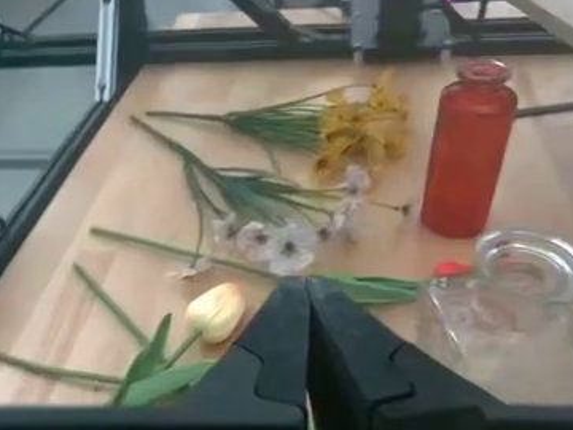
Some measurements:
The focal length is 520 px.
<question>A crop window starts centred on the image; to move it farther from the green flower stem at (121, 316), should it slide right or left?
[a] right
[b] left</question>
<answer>a</answer>
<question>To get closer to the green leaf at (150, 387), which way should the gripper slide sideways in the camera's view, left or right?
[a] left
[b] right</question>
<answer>a</answer>
